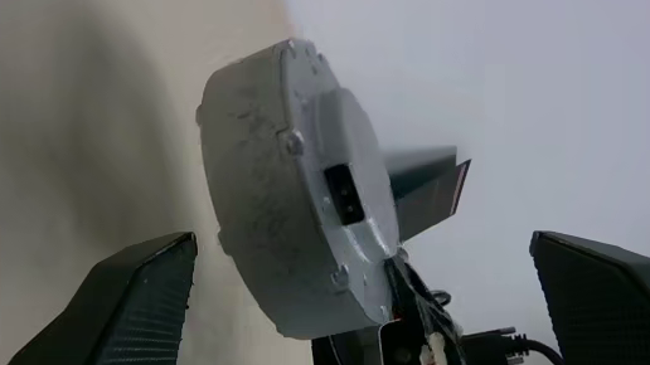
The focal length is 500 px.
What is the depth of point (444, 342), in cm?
17.4
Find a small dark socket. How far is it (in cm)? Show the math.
Position in the image: (348, 196)
Opposite edges: (335, 167), (353, 223)
Span in pixels = √((353 - 335)² + (223 - 167)²) = 59 px
Physical span ≈ 1.3 cm
Distance = focal length × physical span / span in pixels = 500 × 1.3 / 59 = 11.0 cm
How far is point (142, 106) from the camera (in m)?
0.199
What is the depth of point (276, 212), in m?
0.099
